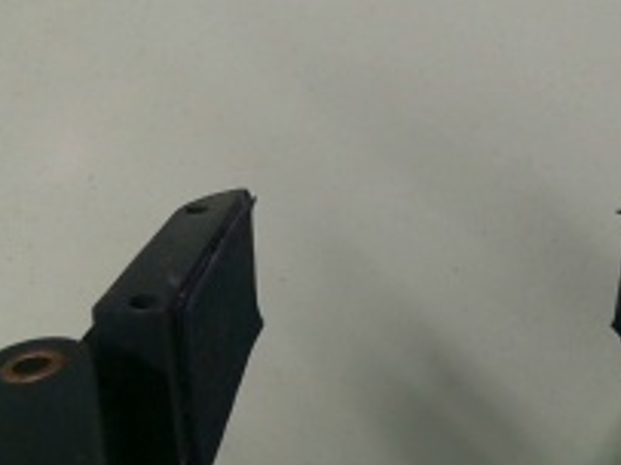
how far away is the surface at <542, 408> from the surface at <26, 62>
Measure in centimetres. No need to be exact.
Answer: Looks like 17 cm.
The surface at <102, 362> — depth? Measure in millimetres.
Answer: 72 mm.
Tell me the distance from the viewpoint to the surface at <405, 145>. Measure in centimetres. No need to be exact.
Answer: I'd estimate 17 cm.
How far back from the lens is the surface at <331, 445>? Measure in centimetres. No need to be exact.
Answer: It's 15 cm away.
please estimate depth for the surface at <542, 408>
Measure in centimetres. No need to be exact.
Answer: The camera is 15 cm from the surface at <542, 408>.
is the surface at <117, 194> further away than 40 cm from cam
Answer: No
